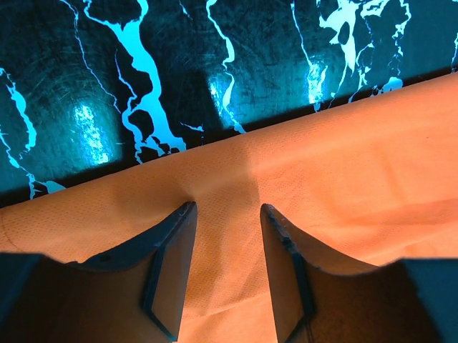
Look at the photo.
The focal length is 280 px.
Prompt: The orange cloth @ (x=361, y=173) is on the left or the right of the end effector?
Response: right

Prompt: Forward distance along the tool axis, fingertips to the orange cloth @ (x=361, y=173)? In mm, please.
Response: 28 millimeters

